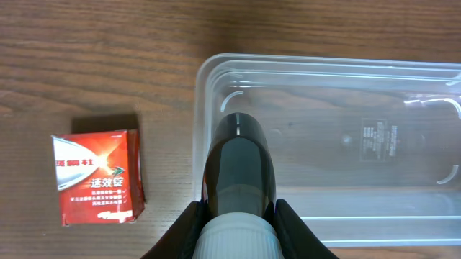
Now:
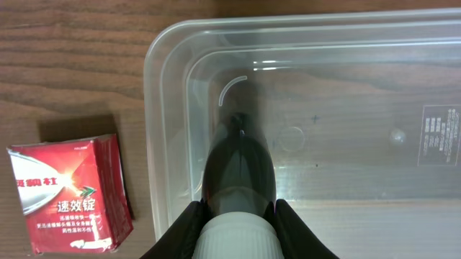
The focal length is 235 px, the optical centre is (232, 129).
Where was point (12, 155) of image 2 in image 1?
[57, 140]
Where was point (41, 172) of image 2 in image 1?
[80, 154]
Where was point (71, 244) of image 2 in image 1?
[98, 215]
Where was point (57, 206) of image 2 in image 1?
[91, 183]
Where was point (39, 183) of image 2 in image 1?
[77, 164]
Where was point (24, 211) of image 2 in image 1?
[60, 187]
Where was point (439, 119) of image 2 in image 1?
[372, 128]
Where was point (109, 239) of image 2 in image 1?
[130, 211]
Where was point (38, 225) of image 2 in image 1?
[72, 199]
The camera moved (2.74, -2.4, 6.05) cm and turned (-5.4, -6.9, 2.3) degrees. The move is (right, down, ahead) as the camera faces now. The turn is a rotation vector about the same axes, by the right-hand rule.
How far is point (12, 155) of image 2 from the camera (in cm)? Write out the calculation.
Same point in image 1: (57, 140)
Lens distortion: small
Corrected for the turn = (57, 140) rotated by (5.4, 6.9, -2.3) degrees = (98, 124)
Shift in x = 98 - 12 = 86 px
Pixels from centre = 98 - 232 = -134 px
Depth = (focal length * move right - pixels from centre * move ahead) / shift = (235 * 2.74 - (-134) * 6.05) / 86 = (643.9 - (-810.7)) / 86 = 1454.6 / 86 = 16.9 cm
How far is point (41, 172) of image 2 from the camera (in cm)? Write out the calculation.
Same point in image 1: (80, 154)
Lens distortion: small
Corrected for the turn = (80, 154) rotated by (5.4, 6.9, -2.3) degrees = (119, 136)
Shift in x = 119 - 41 = 78 px
Pixels from centre = 119 - 232 = -113 px
Depth = (focal length * move right - pixels from centre * move ahead) / shift = (235 * 2.74 - (-113) * 6.05) / 78 = (643.9 - (-683.65)) / 78 = 1327.55 / 78 = 17.0 cm
